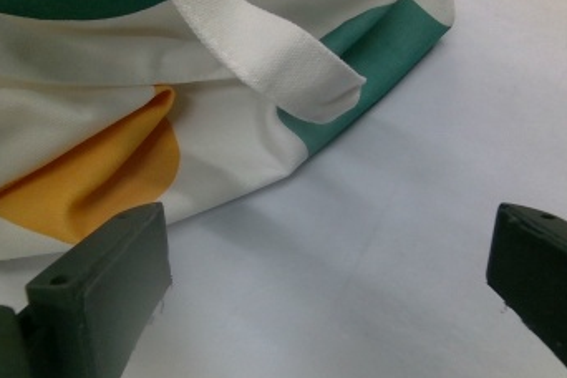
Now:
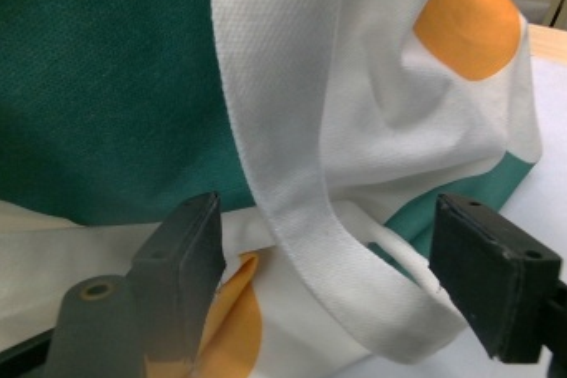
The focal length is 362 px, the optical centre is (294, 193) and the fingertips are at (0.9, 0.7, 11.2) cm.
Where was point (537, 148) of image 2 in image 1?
[450, 12]
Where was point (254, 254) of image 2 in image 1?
[170, 88]
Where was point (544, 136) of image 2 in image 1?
[457, 7]
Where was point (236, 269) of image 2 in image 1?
[151, 99]
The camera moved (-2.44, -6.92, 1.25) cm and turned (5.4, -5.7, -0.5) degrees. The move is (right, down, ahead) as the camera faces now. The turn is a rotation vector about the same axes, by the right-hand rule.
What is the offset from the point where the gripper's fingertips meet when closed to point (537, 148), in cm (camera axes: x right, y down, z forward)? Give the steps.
Same point in image 1: (450, 12)
Lens distortion: small
With the camera's turn undone = (450, 12) rotated by (-5.4, 5.7, 0.5) degrees = (488, 47)
Parallax in y = 47 - 148 = -101 px
Pixels from centre = 47 - 193 = -146 px
Depth = (focal length * move down - pixels from centre * move ahead) / parallax = (362 * (-6.92) - (-146) * 1.25) / (-101) = (-2505.04 - (-182.5)) / (-101) = -2322.54 / (-101) = 23.0 cm
Right of the camera: about 15.6 cm
Down from the camera: about -2.9 cm
From the fingertips = (right, down, depth) - fingertips = (15.6, -2.9, 23.0) - (0.9, 0.7, 11.2) = (14.7, -3.6, 11.8) cm
Between the fingers? no
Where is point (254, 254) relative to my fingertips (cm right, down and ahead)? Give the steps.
Same point in image 1: (170, 88)
Lens distortion: small
With the camera's turn undone = (170, 88) rotated by (-5.4, 5.7, 0.5) degrees = (212, 126)
Parallax in y = 126 - 254 = -128 px
Pixels from centre = 126 - 193 = -67 px
Depth = (focal length * move down - pixels from centre * move ahead) / parallax = (362 * (-6.92) - (-67) * 1.25) / (-128) = (-2505.04 - (-83.75)) / (-128) = -2421.29 / (-128) = 18.9 cm
Right of the camera = (x - centre x) * depth / focal length = (254 - 294) * 18.9 / 362 = -2.1 cm
Down from the camera = (y - centre y) * depth / focal length = (254 - 193) * 18.9 / 362 = 3.2 cm
From the fingertips = (right, down, depth) - fingertips = (-2.1, 3.2, 18.9) - (0.9, 0.7, 11.2) = (-3.0, 2.5, 7.7) cm
Between the fingers? no
